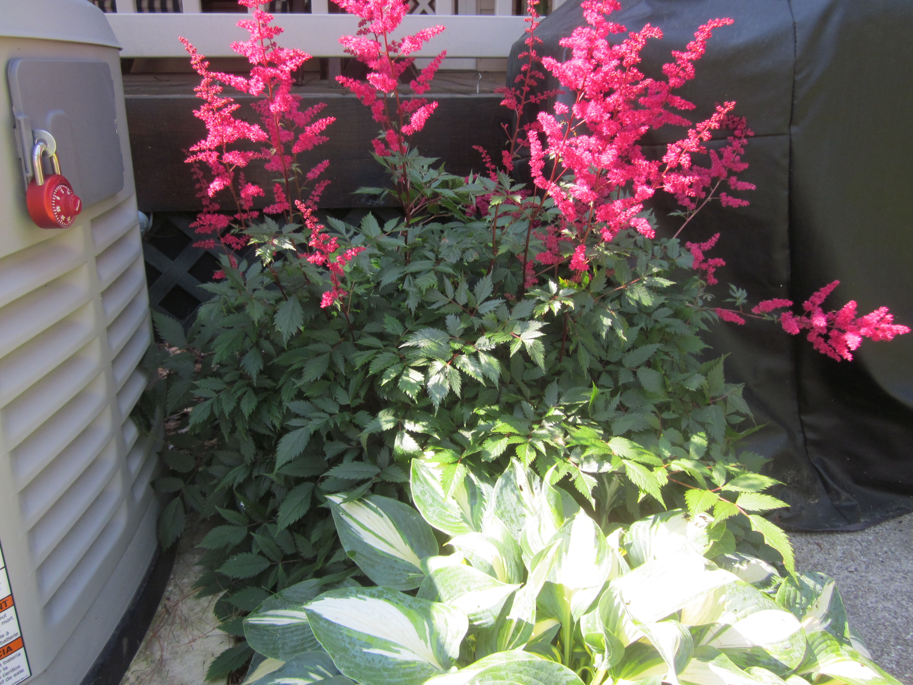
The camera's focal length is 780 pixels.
What's the camera's distance to the wooden beam at (x=310, y=33)? Round it. Tell me briefly. About 144 cm.
In this photo, does the green leaf with white center at (x=667, y=585) lie less than 50 cm from the point the shot was taken from? no
If I'm looking through this camera, how far away is the red combination padlock at (x=50, y=194)? Round it. Tell me briefly. Somewhere near 70 cm.
Need to know if the wooden deck board at (x=343, y=149) is further from the camera than point (x=817, y=44). yes
Where along the depth axis is point (x=166, y=152), counting from the camera? Round it. Tell me briefly. Roughly 136 cm.
Give the 3D distance separating the wooden deck board at (x=343, y=149) and point (x=42, y=104). Round it. Tell me briefly. Just about 72 cm.
Tell me the distance from the viewpoint to point (x=42, y=104). Round it. Tell me briefly. About 71 cm from the camera.
